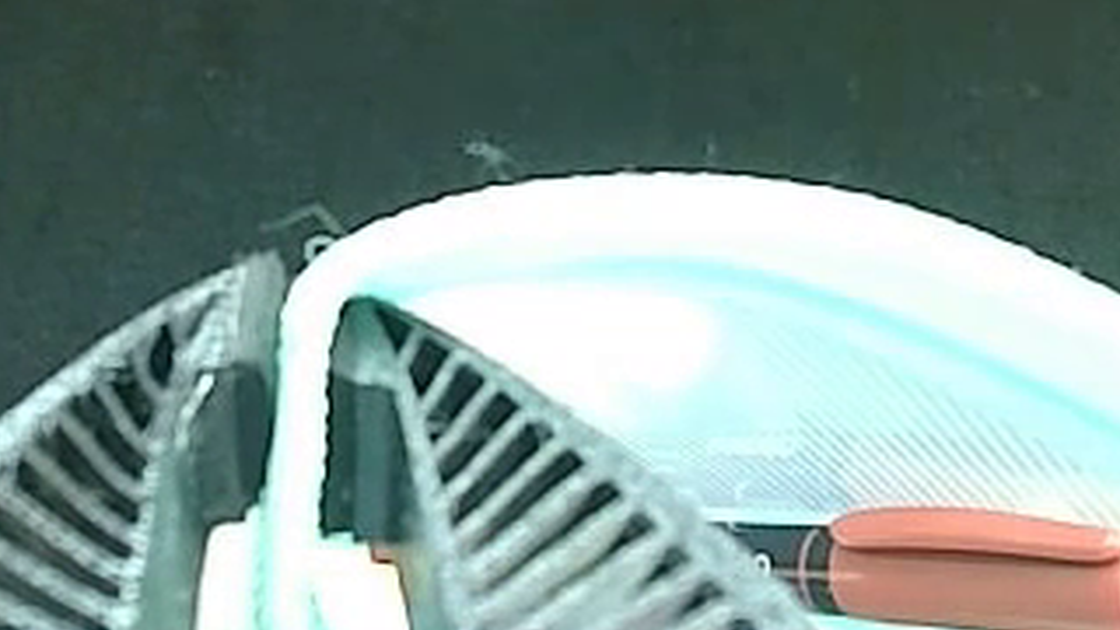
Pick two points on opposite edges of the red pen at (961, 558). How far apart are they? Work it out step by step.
True size ≈ 1.2 cm
Edge pixels: (954, 629), (966, 508)
Size in the image = sqrt((966 - 954)^2 + (629 - 508)^2) = 122 px
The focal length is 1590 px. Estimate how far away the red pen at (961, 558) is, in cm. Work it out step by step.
Depth = focal length * true size / size in the image = 1590 * 1.2 / 122 = 15.6 cm
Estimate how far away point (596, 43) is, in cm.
28.7
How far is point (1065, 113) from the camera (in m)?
0.277
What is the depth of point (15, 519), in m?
0.101
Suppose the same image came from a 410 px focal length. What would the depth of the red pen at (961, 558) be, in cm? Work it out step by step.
Depth = focal length * true size / size in the image = 410 * 1.2 / 122 = 4.0 cm
